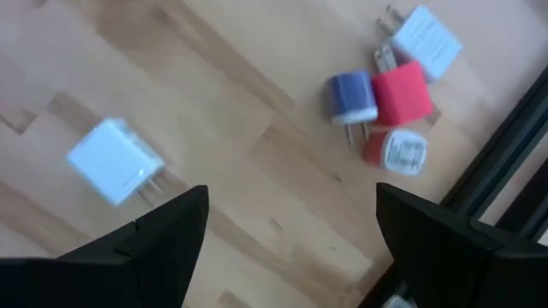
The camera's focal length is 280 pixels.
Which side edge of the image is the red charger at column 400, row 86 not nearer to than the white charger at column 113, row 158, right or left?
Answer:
left
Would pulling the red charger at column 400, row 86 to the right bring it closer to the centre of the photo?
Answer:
no
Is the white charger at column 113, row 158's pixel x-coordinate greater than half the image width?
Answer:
no
